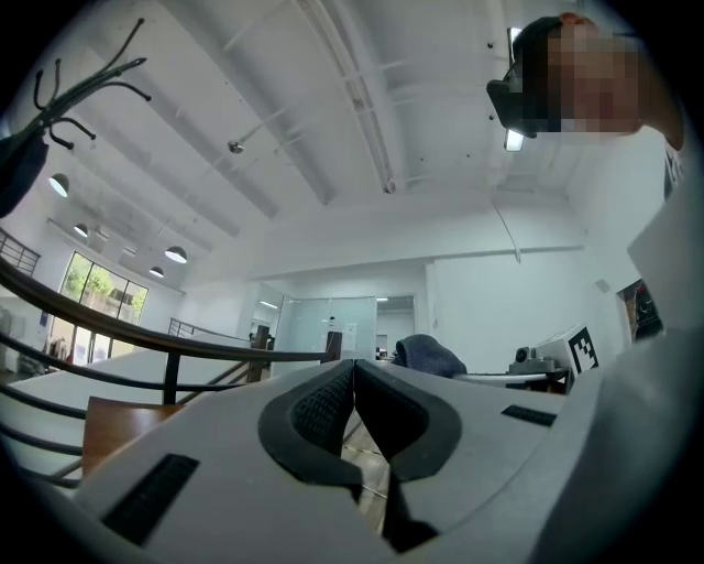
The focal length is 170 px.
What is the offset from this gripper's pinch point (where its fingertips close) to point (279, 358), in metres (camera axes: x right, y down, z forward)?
(-0.710, 0.642, 1.282)

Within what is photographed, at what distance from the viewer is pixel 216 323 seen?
4.113 m

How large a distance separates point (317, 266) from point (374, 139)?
2.744 meters

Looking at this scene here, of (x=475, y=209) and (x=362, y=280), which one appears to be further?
(x=362, y=280)

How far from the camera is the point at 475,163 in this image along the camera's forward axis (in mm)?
2519

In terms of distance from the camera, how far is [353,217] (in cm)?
366.3

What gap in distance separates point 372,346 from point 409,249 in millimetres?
3276

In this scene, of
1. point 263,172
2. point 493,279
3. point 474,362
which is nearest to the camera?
point 474,362

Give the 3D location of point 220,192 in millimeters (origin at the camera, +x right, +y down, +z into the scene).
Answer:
(-3736, -2543, 3505)

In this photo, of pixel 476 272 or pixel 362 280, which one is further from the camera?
pixel 362 280

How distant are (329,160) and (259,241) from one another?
316.2 centimetres

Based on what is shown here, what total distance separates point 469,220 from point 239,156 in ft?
16.822

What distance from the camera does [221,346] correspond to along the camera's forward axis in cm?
90.6

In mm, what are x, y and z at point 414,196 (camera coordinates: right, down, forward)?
(1319, -1966, 3373)

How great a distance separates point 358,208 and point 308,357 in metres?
3.329

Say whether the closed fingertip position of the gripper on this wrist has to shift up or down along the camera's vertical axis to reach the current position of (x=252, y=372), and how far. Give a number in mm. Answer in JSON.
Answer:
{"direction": "down", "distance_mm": 1671}

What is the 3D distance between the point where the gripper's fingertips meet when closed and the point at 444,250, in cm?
308.5

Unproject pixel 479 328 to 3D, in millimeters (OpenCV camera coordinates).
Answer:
(1895, 690, 2162)

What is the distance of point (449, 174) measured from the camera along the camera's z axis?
2.928m

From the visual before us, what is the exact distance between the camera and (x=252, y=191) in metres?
3.741

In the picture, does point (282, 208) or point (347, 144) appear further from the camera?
point (282, 208)

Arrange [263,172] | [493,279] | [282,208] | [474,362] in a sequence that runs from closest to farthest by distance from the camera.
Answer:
[474,362] < [493,279] < [263,172] < [282,208]

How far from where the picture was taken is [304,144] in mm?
2759

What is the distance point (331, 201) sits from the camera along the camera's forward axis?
4.153m

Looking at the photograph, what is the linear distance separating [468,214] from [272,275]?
4625 mm

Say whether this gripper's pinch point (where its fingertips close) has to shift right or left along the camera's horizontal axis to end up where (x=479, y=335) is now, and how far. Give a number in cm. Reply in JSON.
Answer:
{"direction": "right", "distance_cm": 186.9}

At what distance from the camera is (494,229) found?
2492 mm
